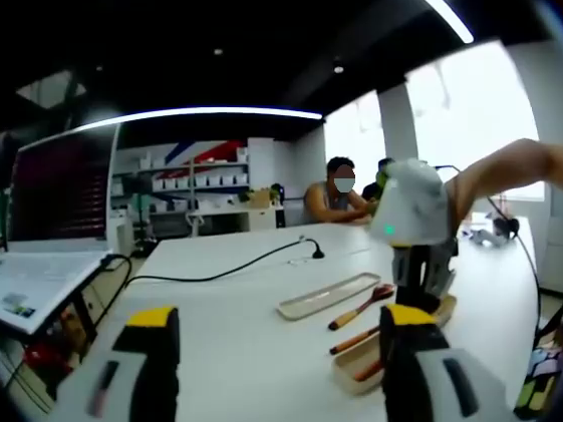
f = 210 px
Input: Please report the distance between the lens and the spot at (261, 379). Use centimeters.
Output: 17.1 cm.
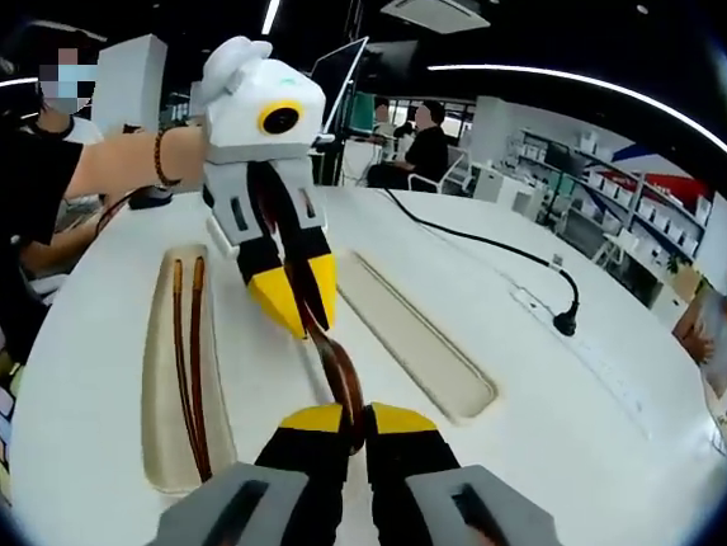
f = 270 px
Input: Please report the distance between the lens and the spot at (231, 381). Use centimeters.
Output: 15.4 cm.
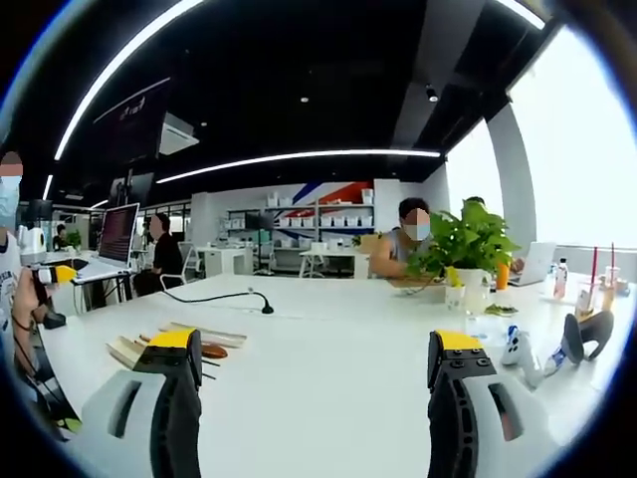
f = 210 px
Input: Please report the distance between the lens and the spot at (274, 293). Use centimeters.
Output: 85.0 cm.
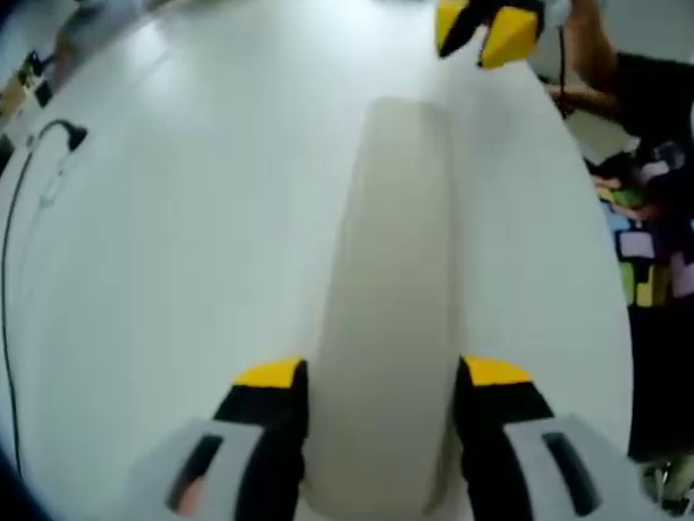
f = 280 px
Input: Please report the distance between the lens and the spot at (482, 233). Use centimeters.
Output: 15.5 cm.
